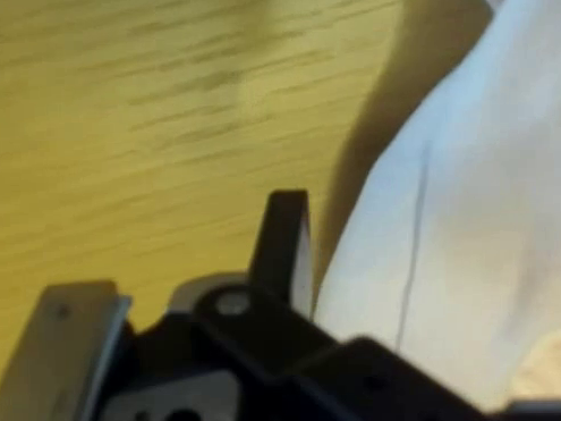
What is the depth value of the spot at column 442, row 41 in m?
0.175 meters.
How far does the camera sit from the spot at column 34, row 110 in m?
0.180 meters.
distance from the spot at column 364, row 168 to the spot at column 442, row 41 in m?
0.038 meters.
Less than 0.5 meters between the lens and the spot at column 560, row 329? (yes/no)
Yes.
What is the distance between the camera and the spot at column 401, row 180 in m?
0.183 meters.
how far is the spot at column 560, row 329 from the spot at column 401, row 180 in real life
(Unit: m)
0.059 meters.
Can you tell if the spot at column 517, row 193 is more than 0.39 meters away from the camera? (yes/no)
No.
